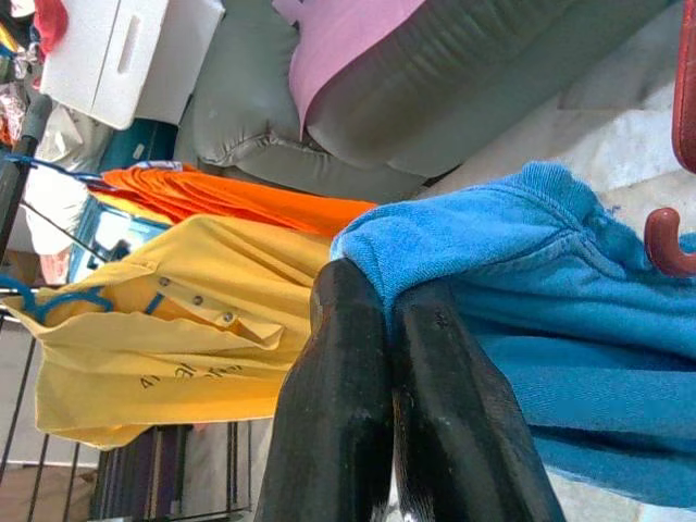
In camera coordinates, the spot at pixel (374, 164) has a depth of 34.4 in.
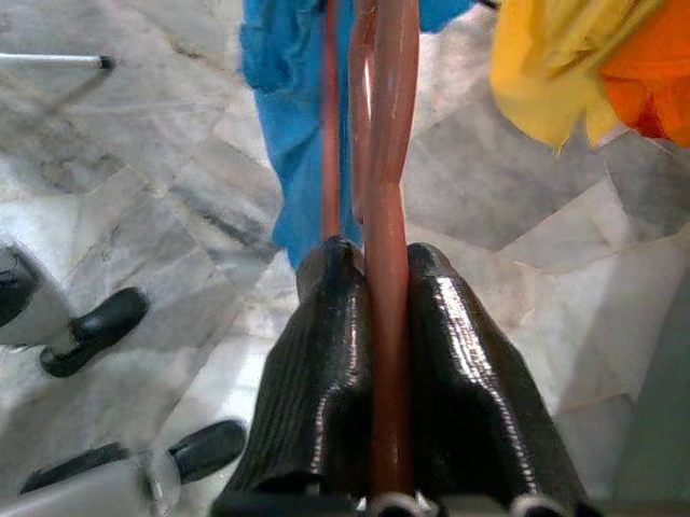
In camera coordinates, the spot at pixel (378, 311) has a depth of 2.8 in.
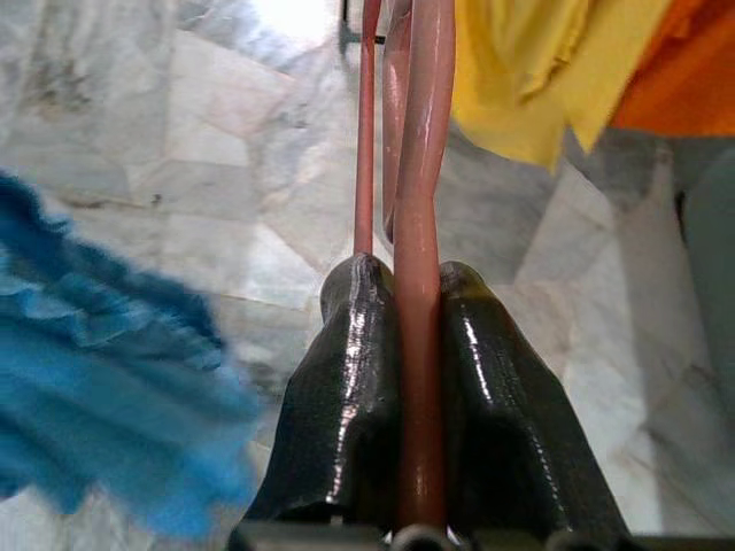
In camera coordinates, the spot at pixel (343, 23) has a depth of 39.6 in.
